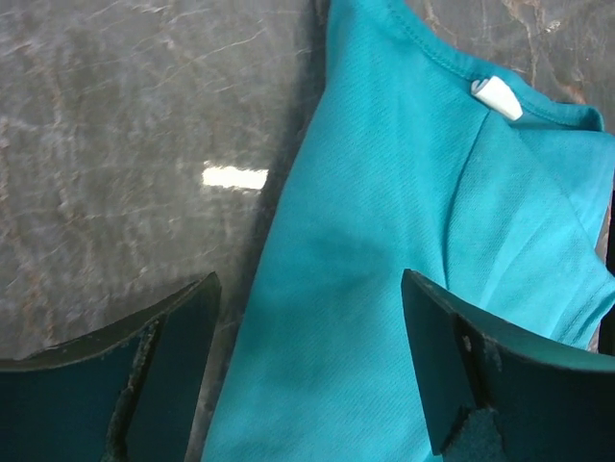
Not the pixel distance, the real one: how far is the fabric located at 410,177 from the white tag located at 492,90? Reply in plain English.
That's roughly 2.9 inches.
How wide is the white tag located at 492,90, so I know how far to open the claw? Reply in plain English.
Close to 0.5 inches.
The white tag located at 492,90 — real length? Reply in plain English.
It measures roughly 1.1 inches.
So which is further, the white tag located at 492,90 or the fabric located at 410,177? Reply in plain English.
Farther: the white tag
